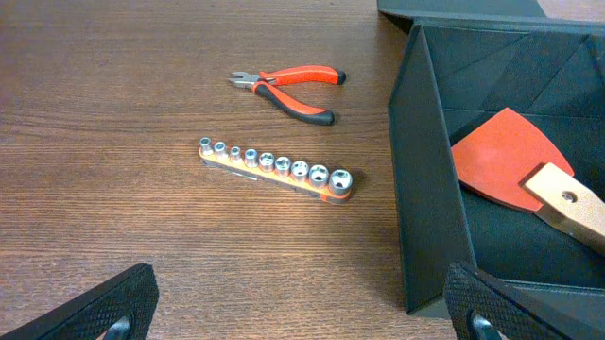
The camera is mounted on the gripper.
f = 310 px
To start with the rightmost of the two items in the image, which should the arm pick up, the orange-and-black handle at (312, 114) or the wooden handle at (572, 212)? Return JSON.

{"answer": "the wooden handle"}

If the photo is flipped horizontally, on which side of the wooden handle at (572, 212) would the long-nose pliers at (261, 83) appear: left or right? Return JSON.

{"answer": "right"}

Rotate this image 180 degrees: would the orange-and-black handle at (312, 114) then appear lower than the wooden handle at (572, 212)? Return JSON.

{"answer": "yes"}

